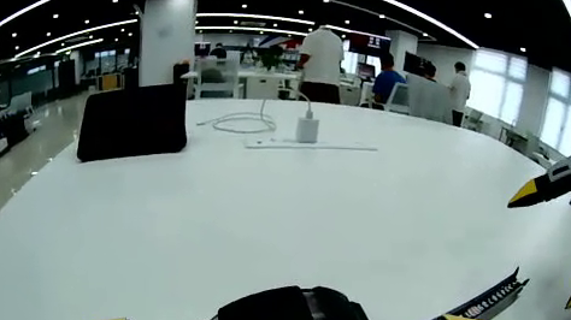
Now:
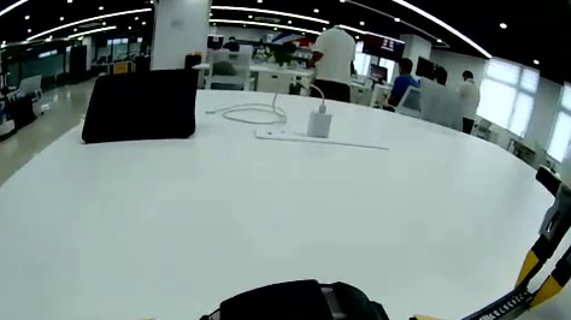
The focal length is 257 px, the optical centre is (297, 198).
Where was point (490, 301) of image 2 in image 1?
[479, 292]
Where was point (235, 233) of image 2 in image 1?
[230, 244]
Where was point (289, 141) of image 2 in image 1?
[279, 148]
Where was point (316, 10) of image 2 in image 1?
[301, 11]
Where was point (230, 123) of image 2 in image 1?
[220, 133]
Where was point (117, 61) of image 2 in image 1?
[105, 74]
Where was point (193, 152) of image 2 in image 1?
[185, 165]
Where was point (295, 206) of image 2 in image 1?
[286, 213]
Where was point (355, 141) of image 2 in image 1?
[344, 143]
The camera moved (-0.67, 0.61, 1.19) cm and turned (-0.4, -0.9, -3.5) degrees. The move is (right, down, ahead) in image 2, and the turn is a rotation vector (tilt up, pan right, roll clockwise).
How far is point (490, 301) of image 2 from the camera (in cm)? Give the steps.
In image 1: (479, 292)
Lens distortion: too large to triangulate
Depth ≈ 18.5 cm
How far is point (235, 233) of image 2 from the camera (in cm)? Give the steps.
In image 1: (230, 244)
Lens distortion: small
With the camera's turn undone = (230, 244) rotated by (0.4, 0.9, 3.5) degrees = (232, 238)
Shift in y = 238 − 233 = 5 px, too small to triangulate
Depth ≈ 22.7 cm
